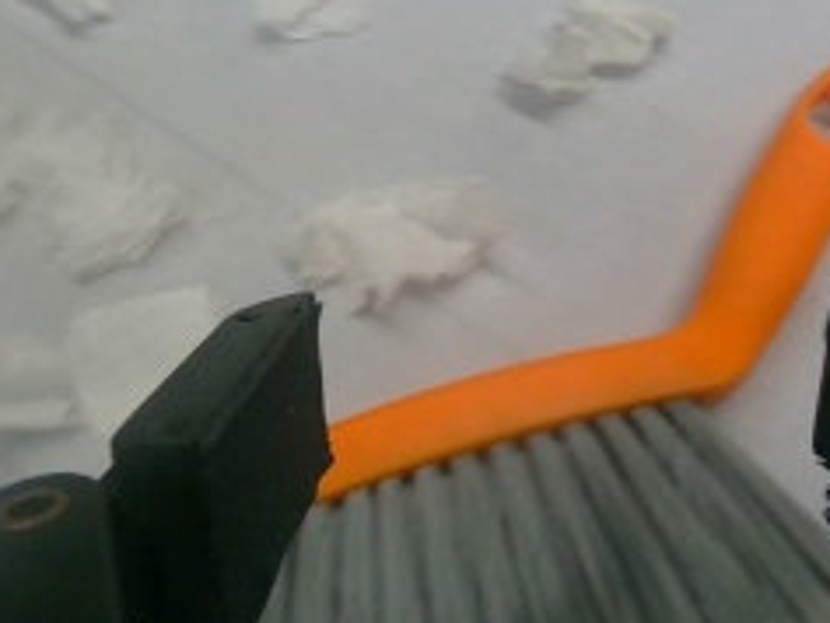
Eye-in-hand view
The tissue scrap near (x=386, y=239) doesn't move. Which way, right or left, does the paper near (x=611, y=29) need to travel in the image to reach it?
Left.
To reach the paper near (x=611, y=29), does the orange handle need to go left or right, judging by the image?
Right.
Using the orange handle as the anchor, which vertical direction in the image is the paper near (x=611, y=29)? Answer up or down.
Up.
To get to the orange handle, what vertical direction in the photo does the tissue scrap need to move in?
Down.
